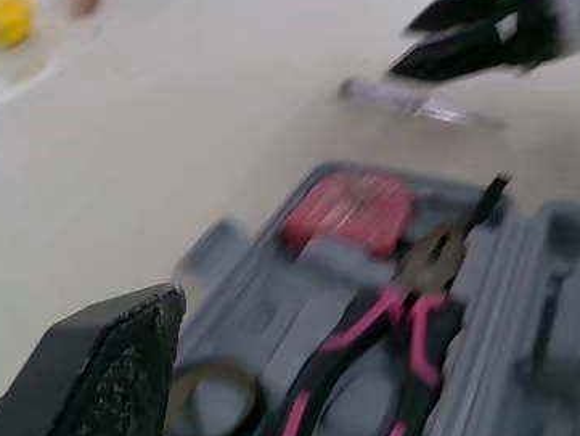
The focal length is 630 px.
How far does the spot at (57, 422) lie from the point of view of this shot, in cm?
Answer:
It's 6.2 centimetres away.
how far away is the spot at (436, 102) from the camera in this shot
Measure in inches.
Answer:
It's 17.4 inches away.
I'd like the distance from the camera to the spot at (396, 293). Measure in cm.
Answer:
27.1 centimetres, roughly.
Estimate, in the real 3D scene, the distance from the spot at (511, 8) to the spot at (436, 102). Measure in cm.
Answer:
I get 10.3 centimetres.
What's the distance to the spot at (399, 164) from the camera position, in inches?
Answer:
15.1 inches from the camera.
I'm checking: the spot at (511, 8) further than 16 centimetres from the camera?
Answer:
Yes.
